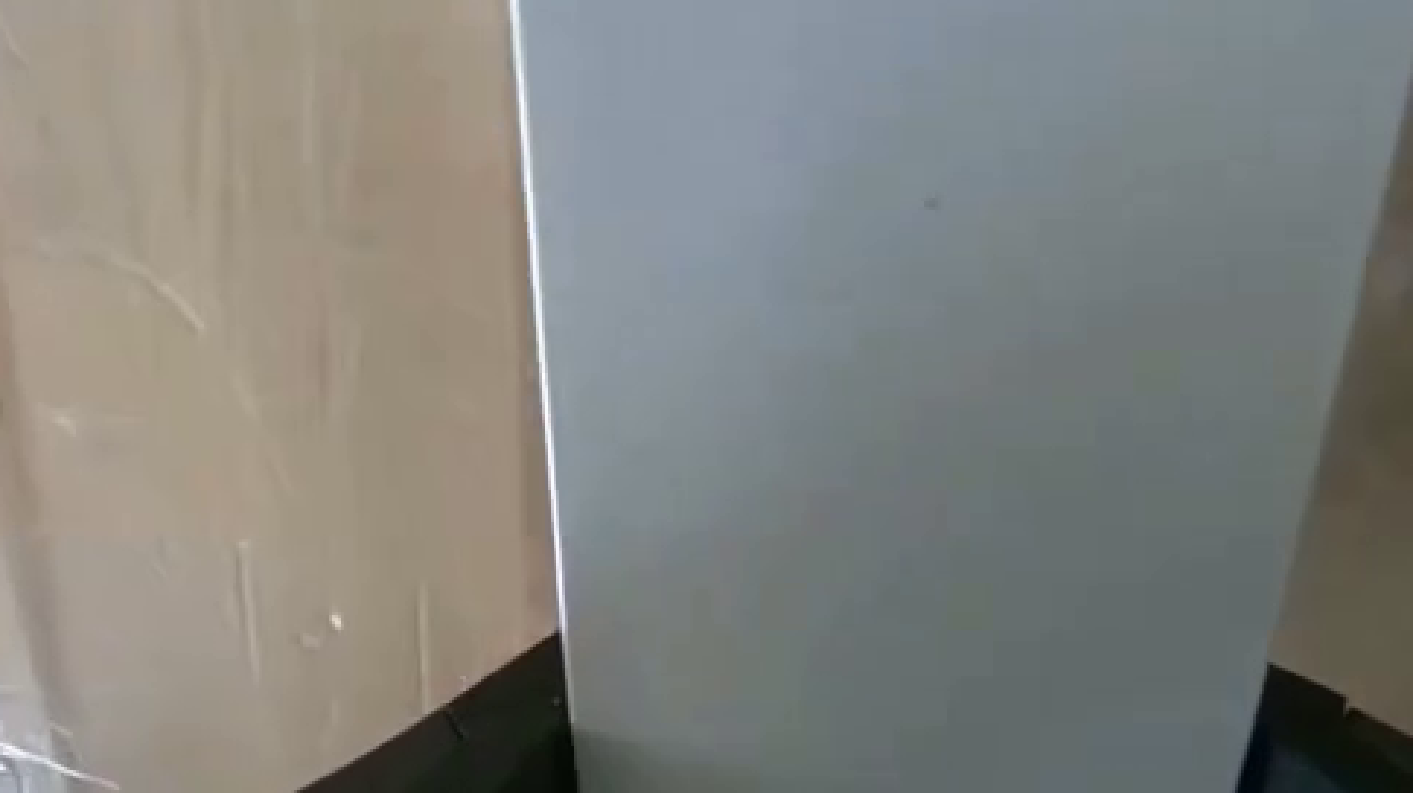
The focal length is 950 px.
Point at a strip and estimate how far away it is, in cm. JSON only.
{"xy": [936, 368], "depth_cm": 6.2}
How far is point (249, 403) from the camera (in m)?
0.134
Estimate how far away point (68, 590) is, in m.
0.153
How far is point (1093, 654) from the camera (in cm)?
6.8
